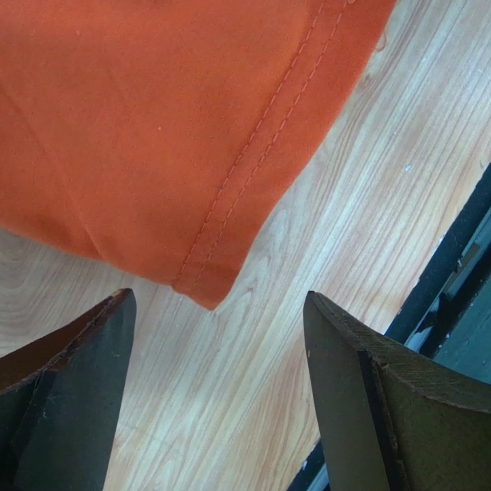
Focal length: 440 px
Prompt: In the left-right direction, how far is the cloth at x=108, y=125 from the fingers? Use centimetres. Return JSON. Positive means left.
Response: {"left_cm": 3.4}

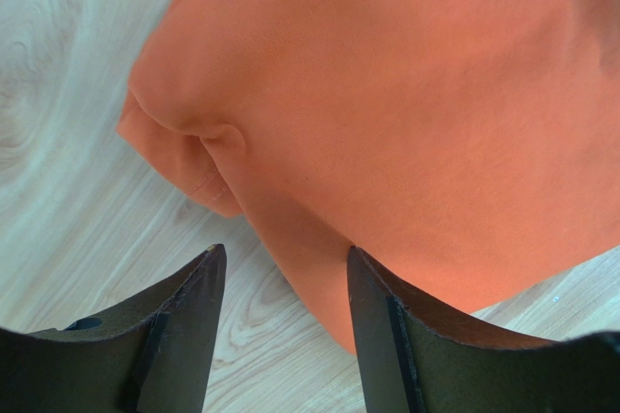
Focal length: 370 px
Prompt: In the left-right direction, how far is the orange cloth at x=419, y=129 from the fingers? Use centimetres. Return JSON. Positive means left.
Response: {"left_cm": -5.1}

